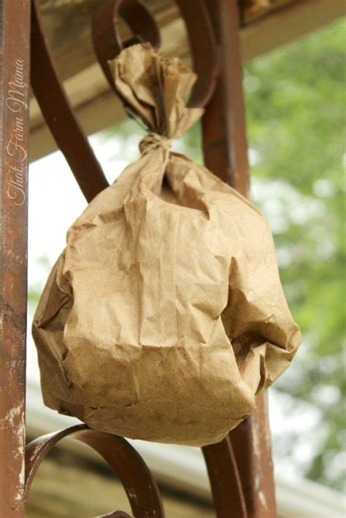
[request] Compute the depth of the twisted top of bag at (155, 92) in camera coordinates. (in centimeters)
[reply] The twisted top of bag at (155, 92) has a depth from the camera of 89.6 centimeters.
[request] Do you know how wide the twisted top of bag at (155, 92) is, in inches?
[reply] The twisted top of bag at (155, 92) is approximately 2.6 inches in width.
